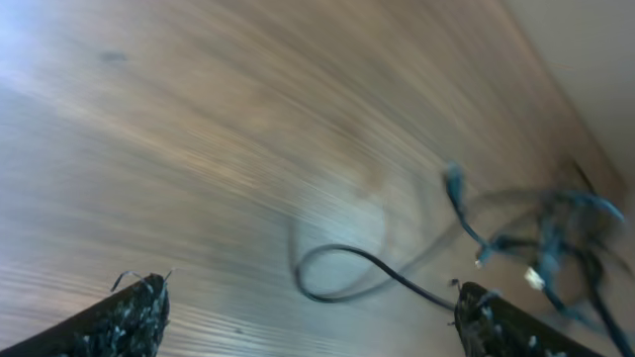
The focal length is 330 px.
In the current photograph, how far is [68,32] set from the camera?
237 millimetres

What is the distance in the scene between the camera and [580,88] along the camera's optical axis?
1.795 feet

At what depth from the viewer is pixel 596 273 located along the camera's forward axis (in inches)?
31.28

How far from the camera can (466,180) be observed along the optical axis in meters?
0.490

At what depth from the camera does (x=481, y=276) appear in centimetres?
56.0

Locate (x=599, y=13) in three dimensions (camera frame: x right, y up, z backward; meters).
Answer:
(0.351, 0.205, -0.406)

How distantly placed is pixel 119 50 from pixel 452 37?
377mm

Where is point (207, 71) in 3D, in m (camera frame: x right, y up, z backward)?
(-0.097, 0.094, -0.288)

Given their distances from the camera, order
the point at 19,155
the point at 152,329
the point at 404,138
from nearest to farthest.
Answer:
the point at 152,329 < the point at 19,155 < the point at 404,138

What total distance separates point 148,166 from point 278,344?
24.9 centimetres

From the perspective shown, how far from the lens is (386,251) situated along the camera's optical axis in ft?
1.434

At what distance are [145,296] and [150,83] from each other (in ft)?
0.772

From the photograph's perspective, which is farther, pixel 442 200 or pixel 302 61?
pixel 442 200

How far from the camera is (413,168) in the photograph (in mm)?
431

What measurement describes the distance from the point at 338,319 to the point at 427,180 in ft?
0.716

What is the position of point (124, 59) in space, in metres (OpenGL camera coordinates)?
(-0.152, 0.094, -0.257)

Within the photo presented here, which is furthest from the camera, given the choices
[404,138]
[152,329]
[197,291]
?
[404,138]

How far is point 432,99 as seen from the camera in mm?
424

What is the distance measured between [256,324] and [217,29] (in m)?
0.301

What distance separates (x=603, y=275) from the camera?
0.789 m

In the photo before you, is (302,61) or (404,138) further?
(404,138)

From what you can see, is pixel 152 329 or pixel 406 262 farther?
pixel 406 262

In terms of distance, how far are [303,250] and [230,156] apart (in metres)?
0.137
